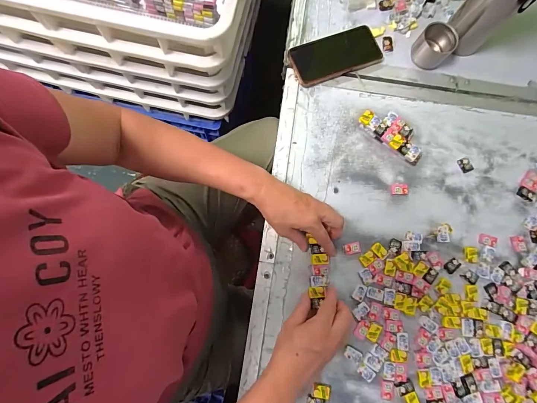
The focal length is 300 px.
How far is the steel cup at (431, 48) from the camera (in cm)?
54.3
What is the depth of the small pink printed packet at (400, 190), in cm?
51.3
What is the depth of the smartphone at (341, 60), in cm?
55.4
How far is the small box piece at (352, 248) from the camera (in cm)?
49.0
